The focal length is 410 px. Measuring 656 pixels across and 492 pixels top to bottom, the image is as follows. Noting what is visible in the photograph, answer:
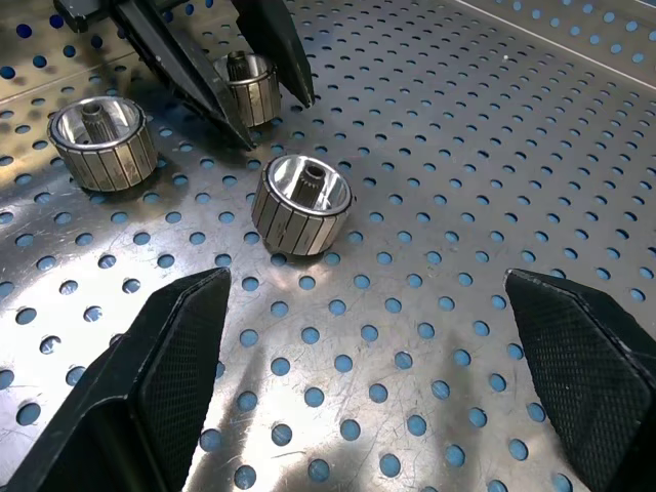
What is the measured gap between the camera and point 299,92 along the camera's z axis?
0.639 feet

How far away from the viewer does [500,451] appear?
0.417 feet

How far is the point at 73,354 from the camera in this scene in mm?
128

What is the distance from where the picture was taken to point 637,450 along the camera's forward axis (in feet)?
0.20

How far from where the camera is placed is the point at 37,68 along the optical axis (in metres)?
0.20

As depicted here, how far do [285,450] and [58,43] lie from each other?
0.22 m

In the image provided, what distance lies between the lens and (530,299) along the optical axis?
0.298 ft

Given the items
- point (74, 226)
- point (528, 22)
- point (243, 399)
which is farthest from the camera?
point (528, 22)

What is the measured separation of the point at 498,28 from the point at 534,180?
16.2 cm

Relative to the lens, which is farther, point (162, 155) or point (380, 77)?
point (380, 77)

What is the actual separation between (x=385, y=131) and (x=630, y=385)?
17.3 centimetres

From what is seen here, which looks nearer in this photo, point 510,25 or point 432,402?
point 432,402

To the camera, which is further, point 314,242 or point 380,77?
point 380,77

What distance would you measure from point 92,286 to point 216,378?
5.7cm

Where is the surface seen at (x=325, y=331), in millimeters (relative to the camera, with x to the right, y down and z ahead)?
(1, 30, 144)

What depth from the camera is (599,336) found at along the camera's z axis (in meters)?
0.07

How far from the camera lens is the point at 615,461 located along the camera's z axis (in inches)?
2.45

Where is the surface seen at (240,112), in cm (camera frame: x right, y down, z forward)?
(-3.8, -6.3, 18.9)

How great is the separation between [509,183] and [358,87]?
100 mm

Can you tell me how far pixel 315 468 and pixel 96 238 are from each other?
115mm

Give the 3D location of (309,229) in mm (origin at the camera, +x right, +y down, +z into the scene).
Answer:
(-5, -6, 144)

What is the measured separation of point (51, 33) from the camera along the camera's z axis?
0.20 meters

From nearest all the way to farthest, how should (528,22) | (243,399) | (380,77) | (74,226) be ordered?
(243,399) < (74,226) < (380,77) < (528,22)
